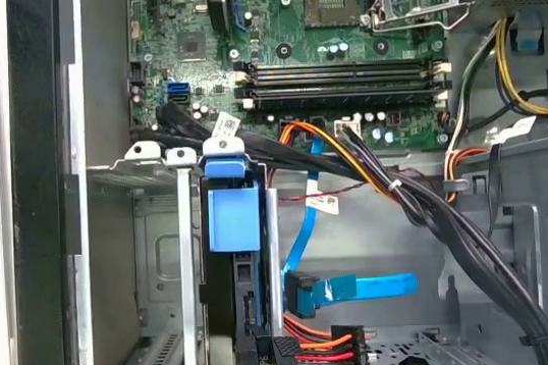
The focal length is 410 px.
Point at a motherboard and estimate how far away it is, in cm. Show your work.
Position in the image: (258, 37)
Endpoints: (129, 50), (445, 50)
Size in pixels = 445 - 129 = 316 px
Real size ~ 24.6 cm
Depth = focal length * real size / size in pixels = 410 * 24.6 / 316 = 31.9 cm
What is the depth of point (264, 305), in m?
0.181
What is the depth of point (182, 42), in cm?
31.5
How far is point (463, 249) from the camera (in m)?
0.211
